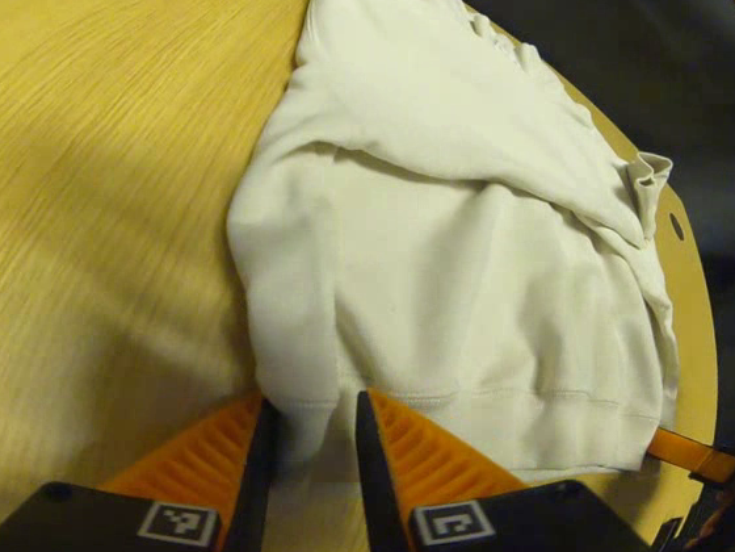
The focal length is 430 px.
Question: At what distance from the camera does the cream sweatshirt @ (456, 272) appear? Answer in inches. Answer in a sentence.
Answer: The range from the camera to the cream sweatshirt @ (456, 272) is 7.4 in.

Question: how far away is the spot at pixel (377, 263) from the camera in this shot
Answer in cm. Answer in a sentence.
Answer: The distance from the camera to the spot at pixel (377, 263) is 17.9 cm.

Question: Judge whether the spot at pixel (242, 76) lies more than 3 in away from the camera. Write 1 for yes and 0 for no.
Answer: 1

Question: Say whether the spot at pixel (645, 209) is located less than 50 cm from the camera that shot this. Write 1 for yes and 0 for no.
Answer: 1

